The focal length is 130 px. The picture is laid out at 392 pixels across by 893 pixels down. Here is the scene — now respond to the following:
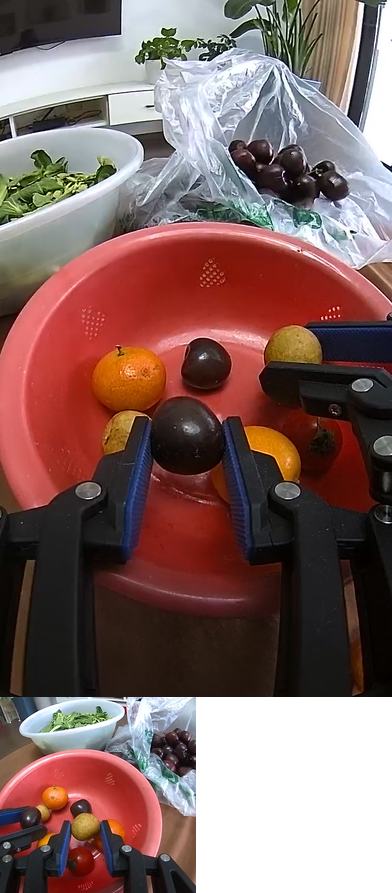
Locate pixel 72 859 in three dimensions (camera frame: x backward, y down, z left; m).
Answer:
(-0.116, 0.065, 0.024)

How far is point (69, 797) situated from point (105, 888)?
0.141 meters

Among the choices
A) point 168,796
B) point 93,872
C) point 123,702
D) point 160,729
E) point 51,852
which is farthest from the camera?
point 123,702

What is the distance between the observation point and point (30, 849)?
0.140 metres

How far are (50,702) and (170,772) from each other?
7.343ft

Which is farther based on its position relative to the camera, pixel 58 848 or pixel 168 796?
pixel 168 796

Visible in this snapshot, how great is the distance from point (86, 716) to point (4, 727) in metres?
2.777

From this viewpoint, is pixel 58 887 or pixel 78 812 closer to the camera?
pixel 58 887

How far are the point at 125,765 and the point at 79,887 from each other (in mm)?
145

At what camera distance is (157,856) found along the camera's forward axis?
141 millimetres

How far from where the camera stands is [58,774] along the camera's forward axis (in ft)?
0.612

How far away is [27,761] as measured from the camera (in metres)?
0.268

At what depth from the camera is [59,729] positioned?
23.7 cm

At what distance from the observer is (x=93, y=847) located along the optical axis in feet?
0.496

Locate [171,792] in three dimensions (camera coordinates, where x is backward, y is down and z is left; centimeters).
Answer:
(-14.6, -0.3, -9.4)

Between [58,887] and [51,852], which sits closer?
[51,852]

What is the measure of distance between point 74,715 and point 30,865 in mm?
298

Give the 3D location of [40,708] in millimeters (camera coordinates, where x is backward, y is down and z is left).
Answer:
(-1603, -1396, 892)

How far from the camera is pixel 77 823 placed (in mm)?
112

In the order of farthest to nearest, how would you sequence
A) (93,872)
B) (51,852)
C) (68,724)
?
(68,724) → (93,872) → (51,852)

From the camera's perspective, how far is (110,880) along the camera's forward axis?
0.094 meters

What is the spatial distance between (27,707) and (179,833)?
246.8 cm

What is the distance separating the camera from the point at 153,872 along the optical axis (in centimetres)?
6.8
